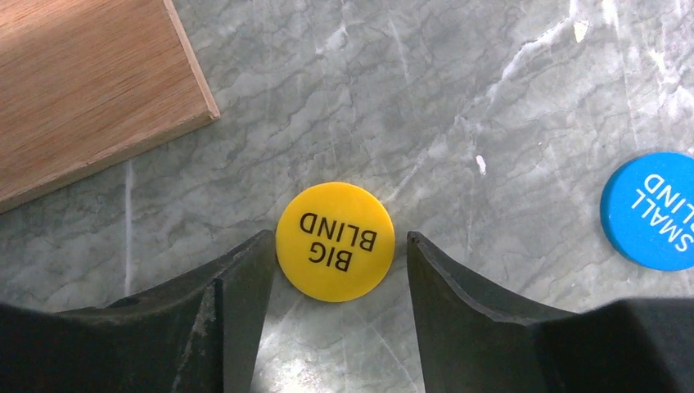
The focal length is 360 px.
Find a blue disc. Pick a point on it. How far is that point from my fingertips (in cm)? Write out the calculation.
Where the fingertips would meet: pixel (339, 239), depth ≈ 14.9 cm
Blue disc: pixel (646, 204), depth ≈ 14.9 cm
Ahead = object depth − fingertip depth = 14.9 − 14.9 = 0.0 cm
Right of the fingertips ≈ 13.0 cm
Down from the fingertips ≈ -1.5 cm
Distance = √(ahead² + right² + down²) = √(0.0² + 13.0² + (-1.5)²) = 13.1 cm
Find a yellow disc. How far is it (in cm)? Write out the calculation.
Position in the image: (335, 232)
Edges: (335, 182), (335, 301)
Apparent size = 301 − 182 = 119 px
True size ≈ 4.9 cm
Depth = focal length × true size ÷ apparent size = 360 × 4.9 ÷ 119 = 14.8 cm
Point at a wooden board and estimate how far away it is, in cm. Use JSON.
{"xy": [105, 90], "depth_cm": 14.4}
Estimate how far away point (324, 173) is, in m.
0.155
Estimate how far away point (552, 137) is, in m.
0.155
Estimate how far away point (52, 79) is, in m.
0.144
